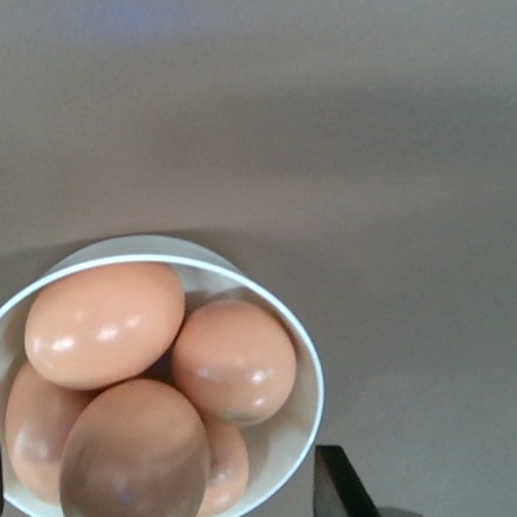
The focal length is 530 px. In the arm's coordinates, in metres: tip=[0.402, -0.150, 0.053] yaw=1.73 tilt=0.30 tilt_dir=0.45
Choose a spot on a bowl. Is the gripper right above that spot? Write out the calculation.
Bowl: pixel (298, 343)
Going straight down, the gripper lands at: (162, 455)
Gap right in the image ≈ 0.046 m
Gap up in the image ≈ 0.026 m
Image right, in the arm's axes = (cos(yaw), sin(yaw)) = (cos(1.73), sin(1.73)) = (-0.159, 0.987)
Image up, in the arm's axes = (-sin(yaw), cos(yaw)) = (-0.987, -0.159)
Move = gap right · image right + gap up · image up = 0.046 · (-0.159, 0.987) + 0.026 · (-0.987, -0.159) = (-0.033, 0.041) m
Target = tip + move = (0.402, -0.150) + (-0.033, 0.041) = (0.369, -0.109) m
Distance to move = √((-0.033)² + 0.041²) = 0.053 m
Lined up (within 0.02 m)? 0.053 ≥ 0.02, so no
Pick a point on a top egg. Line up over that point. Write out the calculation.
Top egg: pixel (133, 469)
Going straight down, the gripper lands at: (162, 455)
Gap right in the image ≈ -0.008 m
Gap up in the image ≈ 0.013 m (as if seen from straight overhead; perspective puts the point's pixel below the landing spot)
Image right, in the arm's axes = (cos(yaw), sin(yaw)) = (cos(1.73), sin(1.73)) = (-0.159, 0.987)
Image up, in the arm's axes = (-sin(yaw), cos(yaw)) = (-0.987, -0.159)
Move = gap right · image right + gap up · image up = -0.008 · (-0.159, 0.987) + 0.013 · (-0.987, -0.159) = (-0.012, -0.010) m
Target = tip + move = (0.402, -0.150) + (-0.012, -0.010) = (0.390, -0.160) m
Distance to move = √((-0.012)² + (-0.010)²) = 0.016 m
Lined up to begin with (within 0.02 m)? 0.016 < 0.02, so yes
